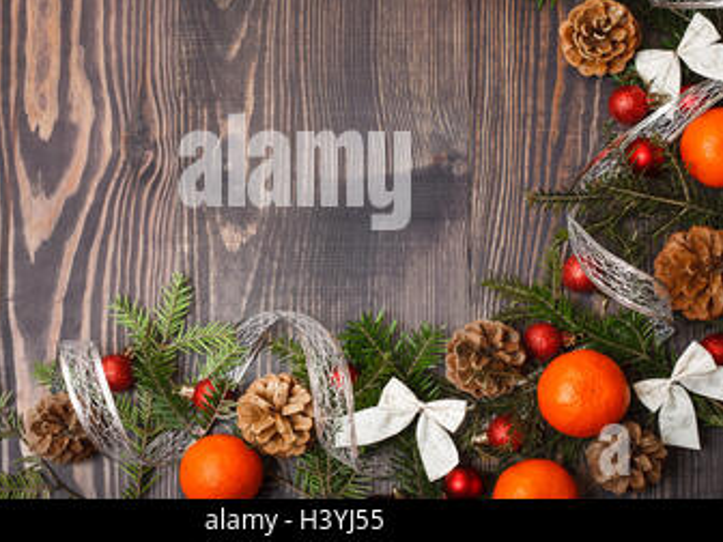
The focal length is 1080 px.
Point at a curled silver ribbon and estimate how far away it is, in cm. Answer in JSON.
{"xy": [177, 441], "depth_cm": 69.3}
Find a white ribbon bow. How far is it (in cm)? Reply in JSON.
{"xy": [403, 416], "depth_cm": 67.6}
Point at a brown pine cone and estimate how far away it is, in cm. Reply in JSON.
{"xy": [704, 272], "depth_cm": 66.4}
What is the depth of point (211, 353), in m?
0.701
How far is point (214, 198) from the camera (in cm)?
71.3
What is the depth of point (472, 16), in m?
0.715
